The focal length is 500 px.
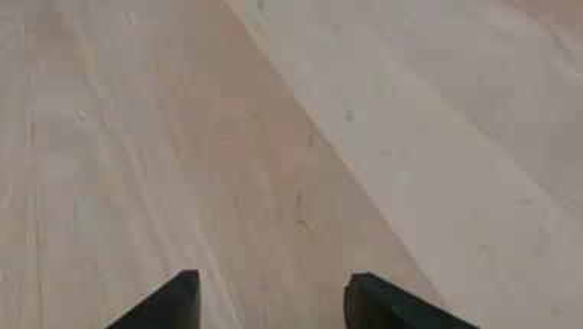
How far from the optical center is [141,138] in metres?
0.163

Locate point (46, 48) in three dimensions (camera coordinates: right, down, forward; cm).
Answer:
(-10.4, -5.0, 20.7)

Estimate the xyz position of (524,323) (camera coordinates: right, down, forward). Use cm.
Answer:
(5.2, 3.6, 11.9)

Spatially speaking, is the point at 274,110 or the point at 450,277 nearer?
the point at 450,277

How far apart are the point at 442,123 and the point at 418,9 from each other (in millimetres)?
76

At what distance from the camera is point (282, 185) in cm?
14.9

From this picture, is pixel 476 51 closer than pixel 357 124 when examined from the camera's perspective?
No

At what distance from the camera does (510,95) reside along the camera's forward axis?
18.2 centimetres

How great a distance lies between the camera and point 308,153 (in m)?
0.159

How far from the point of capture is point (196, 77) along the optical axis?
0.616 feet

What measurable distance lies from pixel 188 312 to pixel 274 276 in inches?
1.64

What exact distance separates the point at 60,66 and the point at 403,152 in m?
0.136

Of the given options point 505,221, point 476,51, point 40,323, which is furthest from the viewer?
point 476,51

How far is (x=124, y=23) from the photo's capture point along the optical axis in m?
0.219

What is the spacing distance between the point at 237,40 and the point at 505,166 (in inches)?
4.34

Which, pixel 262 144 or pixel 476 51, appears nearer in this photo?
pixel 262 144

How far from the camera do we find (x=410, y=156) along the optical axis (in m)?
0.159

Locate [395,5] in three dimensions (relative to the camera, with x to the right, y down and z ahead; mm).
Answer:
(43, -68, 230)

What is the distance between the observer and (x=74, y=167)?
0.503 ft

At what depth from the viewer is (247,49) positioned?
202mm

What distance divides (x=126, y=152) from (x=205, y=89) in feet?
0.131

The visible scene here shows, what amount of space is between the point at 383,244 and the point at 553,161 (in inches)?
2.42

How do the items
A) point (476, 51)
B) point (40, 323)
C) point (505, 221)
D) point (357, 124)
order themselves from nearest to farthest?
1. point (40, 323)
2. point (505, 221)
3. point (357, 124)
4. point (476, 51)
